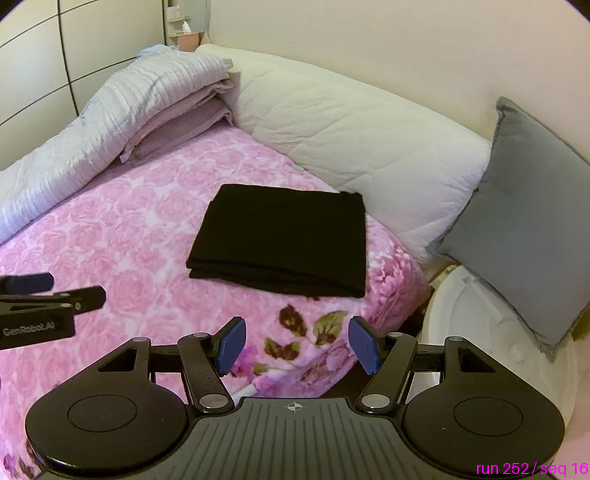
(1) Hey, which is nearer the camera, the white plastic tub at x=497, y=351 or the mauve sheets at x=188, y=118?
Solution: The white plastic tub.
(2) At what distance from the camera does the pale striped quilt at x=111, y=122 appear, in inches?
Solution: About 26.6 in.
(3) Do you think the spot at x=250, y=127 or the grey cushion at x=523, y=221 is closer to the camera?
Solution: The grey cushion at x=523, y=221.
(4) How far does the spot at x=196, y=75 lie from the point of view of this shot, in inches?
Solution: About 29.1 in.
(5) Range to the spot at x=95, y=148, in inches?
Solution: About 26.8 in.
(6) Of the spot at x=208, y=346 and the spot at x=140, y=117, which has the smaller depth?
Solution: The spot at x=208, y=346.
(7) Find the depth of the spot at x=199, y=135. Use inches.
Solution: About 36.3 in.
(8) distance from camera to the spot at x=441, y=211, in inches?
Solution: About 21.3 in.
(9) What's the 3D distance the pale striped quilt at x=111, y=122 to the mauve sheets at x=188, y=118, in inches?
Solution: About 11.4 in.
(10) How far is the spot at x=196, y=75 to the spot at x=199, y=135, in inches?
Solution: About 9.4 in.
